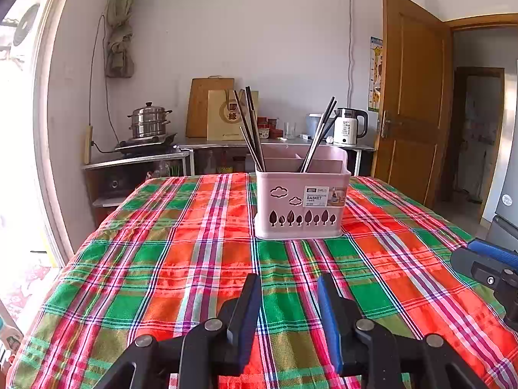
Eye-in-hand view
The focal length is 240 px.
* **straight-line distance the pink utensil basket near (299, 205) to the kettle near (346, 124):** 113.8 centimetres
* **estimated width of the pink utensil basket:** 14.1 centimetres
* **the pink utensil basket or the kettle in front:** The pink utensil basket
